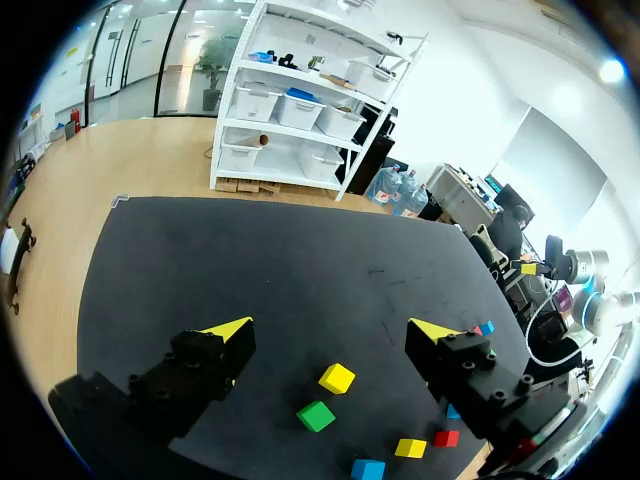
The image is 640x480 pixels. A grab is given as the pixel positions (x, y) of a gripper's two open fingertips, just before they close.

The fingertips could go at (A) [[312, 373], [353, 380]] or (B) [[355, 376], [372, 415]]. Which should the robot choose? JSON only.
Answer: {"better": "A", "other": "misses"}

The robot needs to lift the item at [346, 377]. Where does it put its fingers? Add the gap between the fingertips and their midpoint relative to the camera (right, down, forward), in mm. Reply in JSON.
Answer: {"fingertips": [[317, 368], [348, 389]], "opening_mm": 54, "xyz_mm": [5, 178, 235]}

